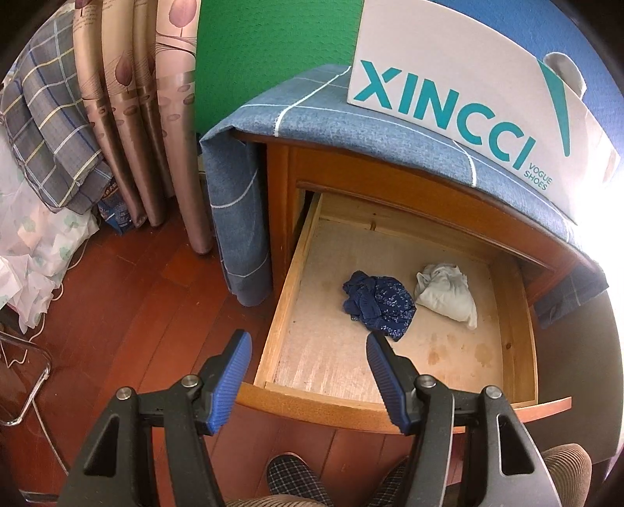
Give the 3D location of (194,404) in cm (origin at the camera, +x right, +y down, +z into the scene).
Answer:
(-3.8, 4.5, 6.4)

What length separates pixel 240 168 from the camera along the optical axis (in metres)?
0.193

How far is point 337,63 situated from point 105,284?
890mm

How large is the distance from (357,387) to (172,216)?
77.5 cm

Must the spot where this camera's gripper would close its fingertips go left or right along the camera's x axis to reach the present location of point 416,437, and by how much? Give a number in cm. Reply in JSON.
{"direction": "right", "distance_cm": 3.2}

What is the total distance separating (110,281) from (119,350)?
0.237 metres

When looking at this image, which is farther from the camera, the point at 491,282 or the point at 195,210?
the point at 195,210

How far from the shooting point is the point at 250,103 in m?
0.142

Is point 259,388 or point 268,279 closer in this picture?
point 259,388

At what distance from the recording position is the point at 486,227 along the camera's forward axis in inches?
7.95

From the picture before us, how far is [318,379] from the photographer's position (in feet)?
0.827

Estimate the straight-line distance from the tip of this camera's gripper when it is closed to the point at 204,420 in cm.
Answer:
8.0

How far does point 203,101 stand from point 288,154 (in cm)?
57.4

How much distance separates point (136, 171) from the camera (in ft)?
1.678

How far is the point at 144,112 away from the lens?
1.473 feet

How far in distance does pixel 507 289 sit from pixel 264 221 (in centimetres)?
40.3

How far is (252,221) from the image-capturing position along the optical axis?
24.3 centimetres

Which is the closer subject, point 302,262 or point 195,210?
point 302,262

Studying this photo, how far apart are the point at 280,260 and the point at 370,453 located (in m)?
0.451

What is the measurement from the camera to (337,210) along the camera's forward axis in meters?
0.372

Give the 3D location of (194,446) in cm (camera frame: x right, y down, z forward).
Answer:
(-3.0, 4.7, 4.5)

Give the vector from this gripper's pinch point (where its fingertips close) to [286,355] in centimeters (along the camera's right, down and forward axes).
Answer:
(-2.4, 6.7, 13.4)

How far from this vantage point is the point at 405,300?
0.917 ft

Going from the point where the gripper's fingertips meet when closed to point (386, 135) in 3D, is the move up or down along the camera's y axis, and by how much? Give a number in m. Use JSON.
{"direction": "up", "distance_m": 0.113}

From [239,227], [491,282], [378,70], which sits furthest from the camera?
[491,282]

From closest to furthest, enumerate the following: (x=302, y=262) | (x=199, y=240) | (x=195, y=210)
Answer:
(x=302, y=262), (x=195, y=210), (x=199, y=240)

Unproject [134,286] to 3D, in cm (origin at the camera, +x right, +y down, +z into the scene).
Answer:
(-50.4, 5.4, 56.1)
